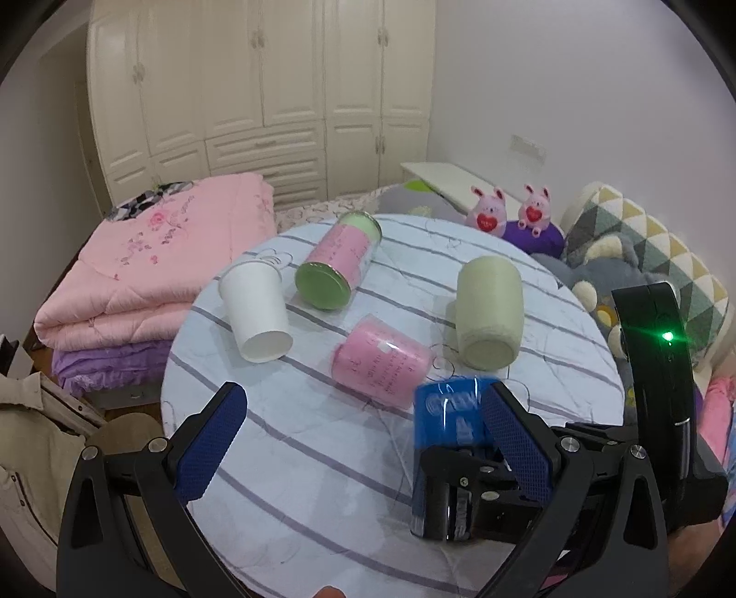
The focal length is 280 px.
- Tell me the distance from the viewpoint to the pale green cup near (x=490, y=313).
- 23.8 cm
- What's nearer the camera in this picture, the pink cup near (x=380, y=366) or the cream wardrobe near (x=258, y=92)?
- The pink cup
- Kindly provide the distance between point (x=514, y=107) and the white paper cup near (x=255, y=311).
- 153.4 cm
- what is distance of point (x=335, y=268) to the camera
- 28.3 cm
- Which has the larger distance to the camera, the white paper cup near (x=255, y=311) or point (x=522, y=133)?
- Point (x=522, y=133)
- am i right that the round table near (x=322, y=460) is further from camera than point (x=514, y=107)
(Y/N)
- N
